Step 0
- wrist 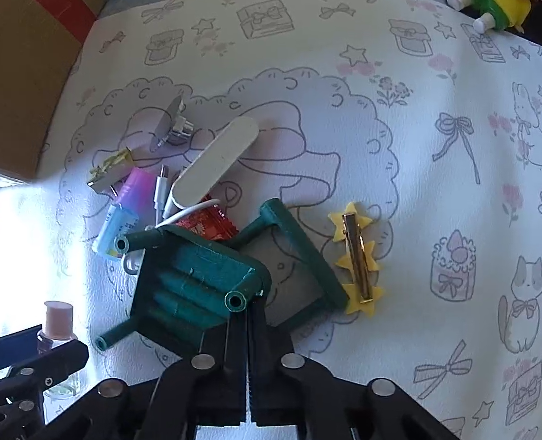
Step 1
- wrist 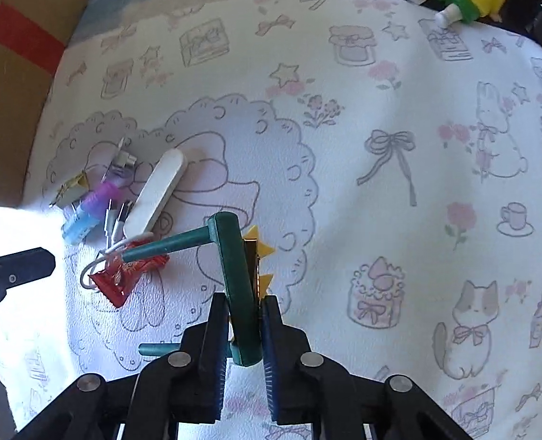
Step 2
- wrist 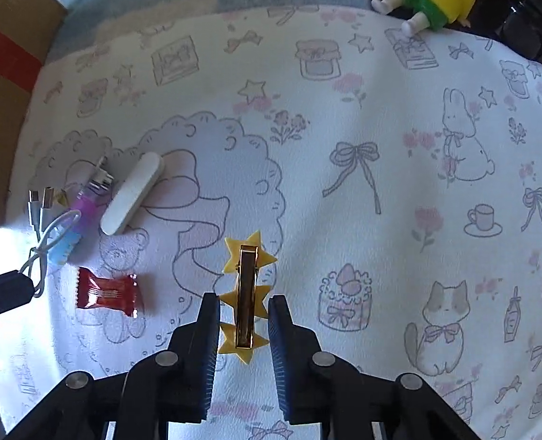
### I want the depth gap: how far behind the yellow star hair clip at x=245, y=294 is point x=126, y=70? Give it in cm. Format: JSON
{"value_cm": 8.3}

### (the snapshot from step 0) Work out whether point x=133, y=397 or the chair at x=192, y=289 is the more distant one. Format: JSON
{"value": "chair at x=192, y=289"}

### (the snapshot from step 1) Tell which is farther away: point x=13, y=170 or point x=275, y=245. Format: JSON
{"value": "point x=13, y=170"}

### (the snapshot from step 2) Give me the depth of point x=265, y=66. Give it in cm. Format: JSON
{"value_cm": 18.5}

